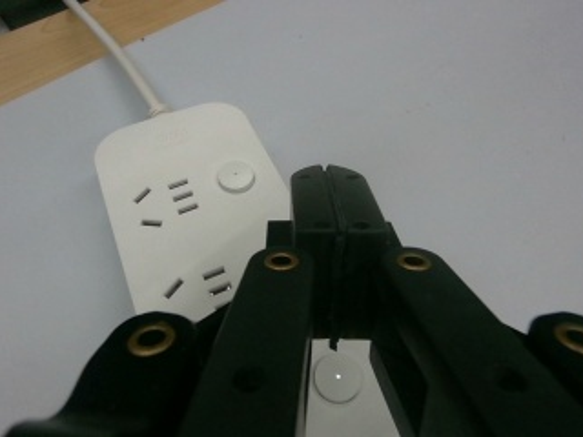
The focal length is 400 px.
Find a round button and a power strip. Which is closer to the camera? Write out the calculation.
Round button: at (337, 376), depth ~ 12.3 cm
Power strip: at (194, 186), depth ~ 16.0 cm
Compare the depths: 12.3 < 16.0
Closer: round button
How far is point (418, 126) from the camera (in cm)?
22.3
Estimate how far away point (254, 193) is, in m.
0.159
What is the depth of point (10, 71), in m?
0.266
